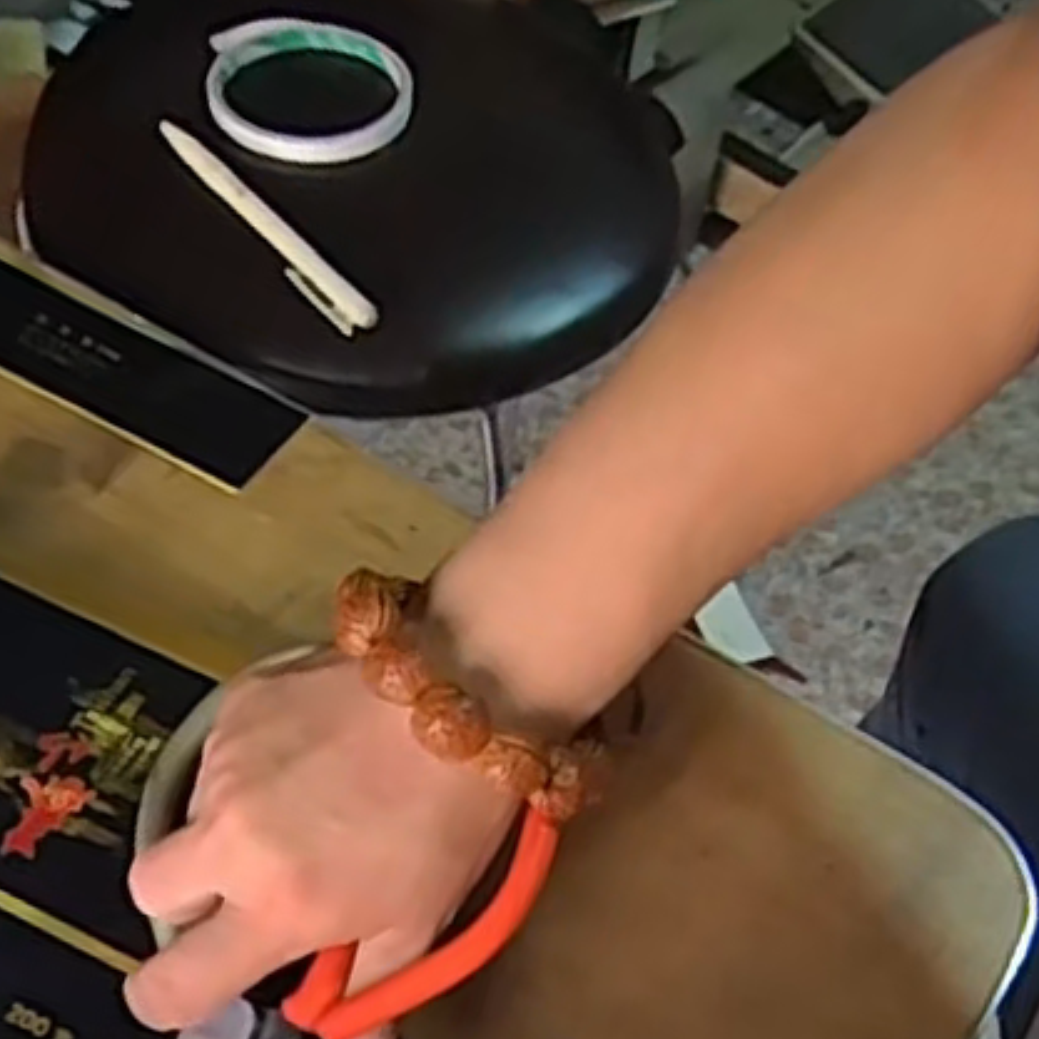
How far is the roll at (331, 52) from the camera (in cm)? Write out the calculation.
Edges: (204, 91), (414, 91)
True size parallel to the image plane ≈ 9.0 cm
Size in pixels = 414 − 204 = 210 px
Focal length ≈ 1430 px
Distance from the camera = focal length × true size / size in pixels = 1430 × 9.0 / 210 = 61.3 cm
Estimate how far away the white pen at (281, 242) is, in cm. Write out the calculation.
Edges: (158, 128), (371, 331)
True size parallel to the image plane ≈ 11.6 cm
Size in pixels = √((371 − 158)² + (331 − 128)²) = 294 px
Distance from the camera = focal length × true size / size in pixels = 1430 × 11.6 / 294 = 56.4 cm
